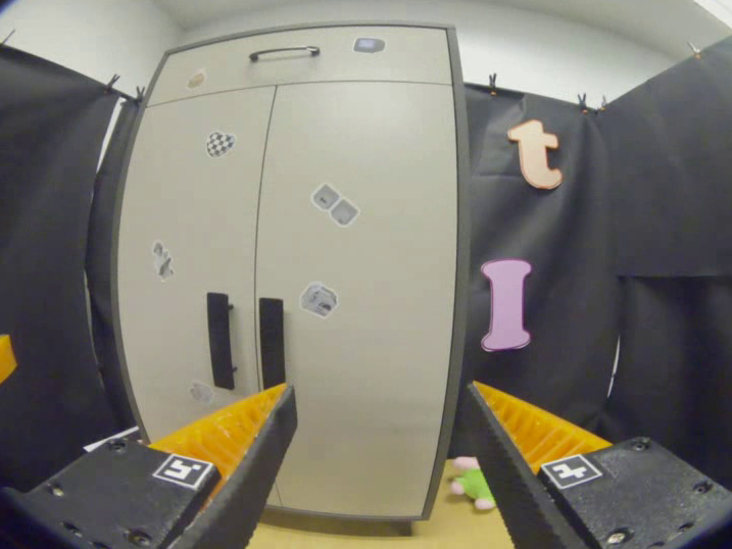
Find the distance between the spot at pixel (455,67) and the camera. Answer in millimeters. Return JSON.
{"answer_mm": 372}

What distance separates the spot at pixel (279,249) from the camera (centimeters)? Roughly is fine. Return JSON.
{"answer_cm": 40}

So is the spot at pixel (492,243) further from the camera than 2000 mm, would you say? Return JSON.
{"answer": false}

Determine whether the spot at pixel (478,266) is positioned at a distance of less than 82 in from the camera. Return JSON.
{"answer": true}

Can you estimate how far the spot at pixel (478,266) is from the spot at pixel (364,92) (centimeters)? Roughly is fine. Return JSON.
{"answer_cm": 65}

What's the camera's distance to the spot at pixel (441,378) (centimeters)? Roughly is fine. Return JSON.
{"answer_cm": 39}

